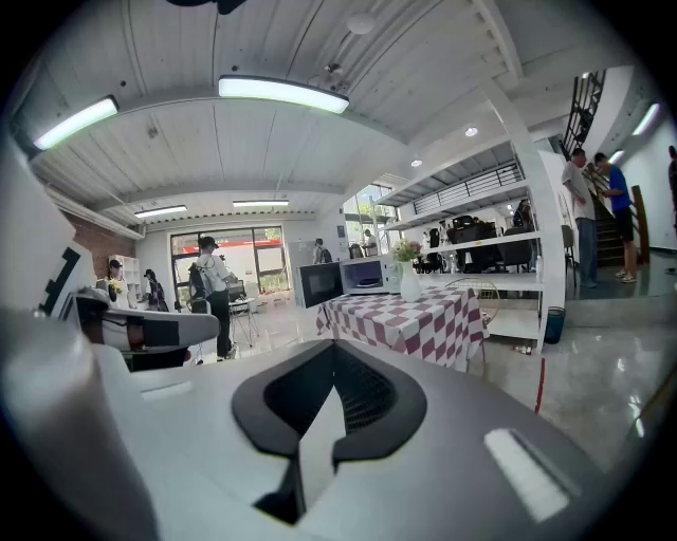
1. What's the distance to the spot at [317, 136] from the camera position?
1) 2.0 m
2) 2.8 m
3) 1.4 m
1
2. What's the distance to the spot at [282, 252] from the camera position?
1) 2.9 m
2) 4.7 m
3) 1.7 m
2
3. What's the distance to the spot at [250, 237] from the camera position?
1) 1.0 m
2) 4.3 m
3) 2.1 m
2
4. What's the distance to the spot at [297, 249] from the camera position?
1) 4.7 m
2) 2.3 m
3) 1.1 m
1
